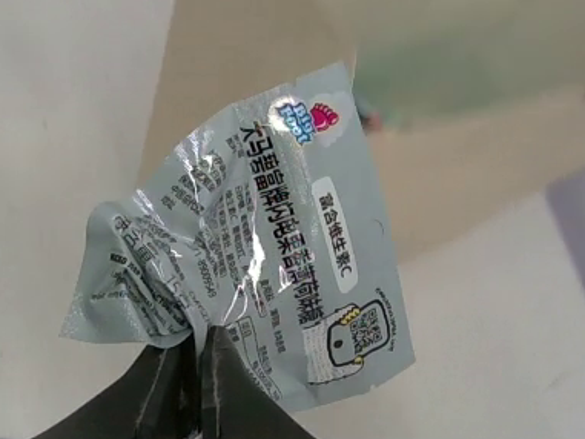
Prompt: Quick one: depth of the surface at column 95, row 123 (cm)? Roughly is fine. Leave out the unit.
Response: 47

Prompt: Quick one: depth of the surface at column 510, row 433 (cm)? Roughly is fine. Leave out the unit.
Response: 48

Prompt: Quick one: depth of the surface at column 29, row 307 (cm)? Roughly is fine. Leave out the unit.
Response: 41

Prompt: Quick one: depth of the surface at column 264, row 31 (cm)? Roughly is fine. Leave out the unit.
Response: 24

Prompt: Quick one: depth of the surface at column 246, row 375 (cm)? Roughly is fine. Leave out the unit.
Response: 11

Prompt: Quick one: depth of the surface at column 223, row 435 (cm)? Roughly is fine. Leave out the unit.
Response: 8

